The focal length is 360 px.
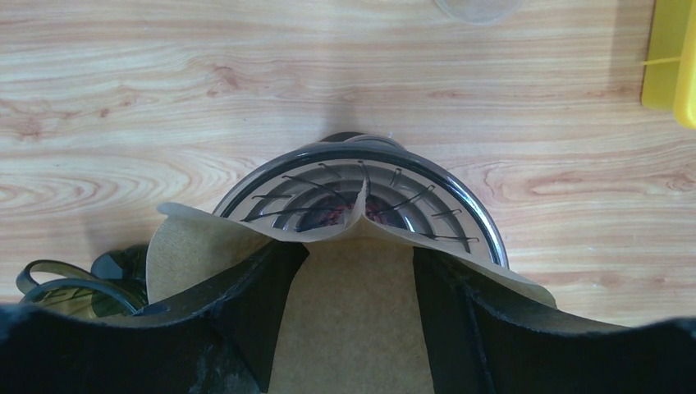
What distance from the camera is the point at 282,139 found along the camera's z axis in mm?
309

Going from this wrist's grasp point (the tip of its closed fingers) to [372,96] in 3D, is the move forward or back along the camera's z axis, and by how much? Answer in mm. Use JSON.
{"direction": "forward", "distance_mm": 150}

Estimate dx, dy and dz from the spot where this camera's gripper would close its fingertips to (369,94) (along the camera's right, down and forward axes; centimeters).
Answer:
(1.4, -10.6, 15.0)

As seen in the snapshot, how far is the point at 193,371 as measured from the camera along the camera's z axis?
6.0 cm

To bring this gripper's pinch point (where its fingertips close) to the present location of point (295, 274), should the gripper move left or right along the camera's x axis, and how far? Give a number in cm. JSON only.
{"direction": "left", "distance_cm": 2.0}

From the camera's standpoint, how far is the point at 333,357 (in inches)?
4.71

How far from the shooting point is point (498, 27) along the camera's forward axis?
0.29 metres

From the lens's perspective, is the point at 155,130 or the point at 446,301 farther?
the point at 155,130

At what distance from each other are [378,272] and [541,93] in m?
0.26

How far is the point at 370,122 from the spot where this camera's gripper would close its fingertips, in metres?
0.18

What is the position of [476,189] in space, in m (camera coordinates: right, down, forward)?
(0.111, -0.010, 0.322)

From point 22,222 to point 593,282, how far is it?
0.55 meters

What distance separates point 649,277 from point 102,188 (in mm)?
528

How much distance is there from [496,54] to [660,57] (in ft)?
0.40

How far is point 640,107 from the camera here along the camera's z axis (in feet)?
0.99

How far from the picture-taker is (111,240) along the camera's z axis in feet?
1.09

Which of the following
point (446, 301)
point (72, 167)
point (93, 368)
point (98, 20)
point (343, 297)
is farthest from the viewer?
point (72, 167)

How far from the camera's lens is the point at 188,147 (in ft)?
1.02

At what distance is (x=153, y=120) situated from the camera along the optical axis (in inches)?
11.97

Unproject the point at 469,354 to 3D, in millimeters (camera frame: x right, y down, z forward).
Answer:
(26, 35, 80)

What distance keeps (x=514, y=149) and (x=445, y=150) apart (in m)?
0.06

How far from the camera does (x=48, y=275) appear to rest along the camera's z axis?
13.46 inches

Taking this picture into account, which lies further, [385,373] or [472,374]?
[385,373]

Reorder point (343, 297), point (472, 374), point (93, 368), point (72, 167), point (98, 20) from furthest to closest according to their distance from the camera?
1. point (72, 167)
2. point (98, 20)
3. point (343, 297)
4. point (472, 374)
5. point (93, 368)

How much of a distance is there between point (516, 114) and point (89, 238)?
1.335 feet

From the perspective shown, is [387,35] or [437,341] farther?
[387,35]

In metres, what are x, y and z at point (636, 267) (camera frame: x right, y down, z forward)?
(0.275, 0.065, 0.342)
